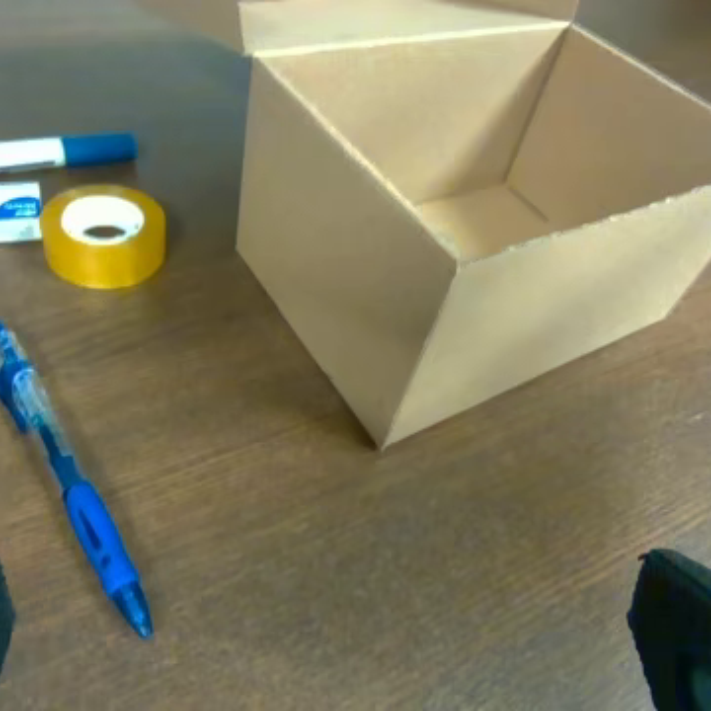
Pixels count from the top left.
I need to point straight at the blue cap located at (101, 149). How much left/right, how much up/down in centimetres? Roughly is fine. left: 12 centimeters, up: 2 centimeters
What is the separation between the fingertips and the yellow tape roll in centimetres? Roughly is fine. 26 centimeters
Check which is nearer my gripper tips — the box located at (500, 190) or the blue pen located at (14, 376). the blue pen
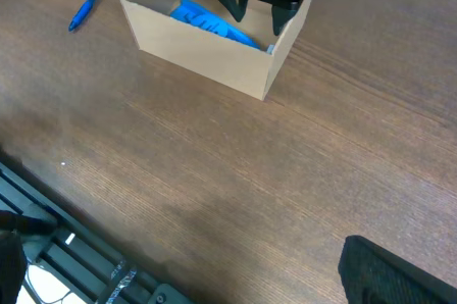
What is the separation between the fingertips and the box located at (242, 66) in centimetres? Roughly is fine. 31 centimeters
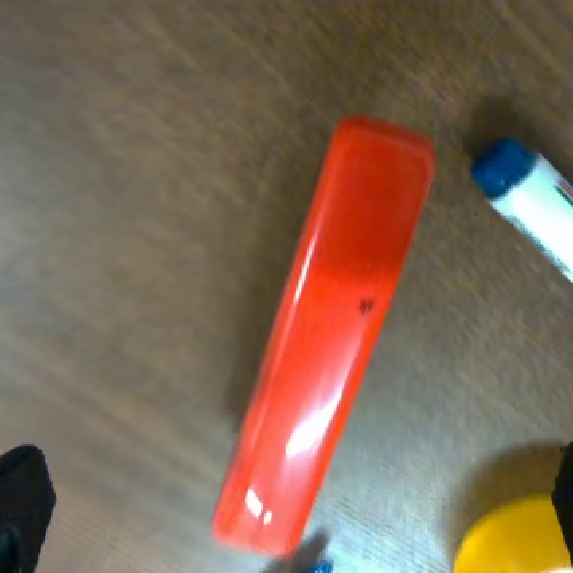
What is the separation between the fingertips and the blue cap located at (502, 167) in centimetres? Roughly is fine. 8 centimeters
